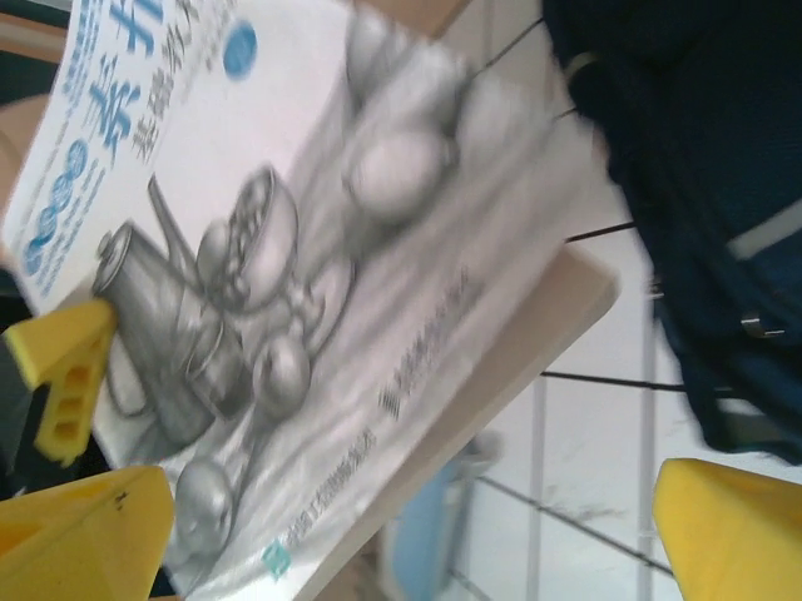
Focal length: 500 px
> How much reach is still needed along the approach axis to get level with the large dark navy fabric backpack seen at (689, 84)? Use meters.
0.178
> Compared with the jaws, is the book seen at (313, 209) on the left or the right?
left
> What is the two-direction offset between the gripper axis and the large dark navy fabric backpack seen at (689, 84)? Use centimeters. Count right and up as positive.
+13.0, +6.3
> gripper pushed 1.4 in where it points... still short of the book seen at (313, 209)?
Yes.
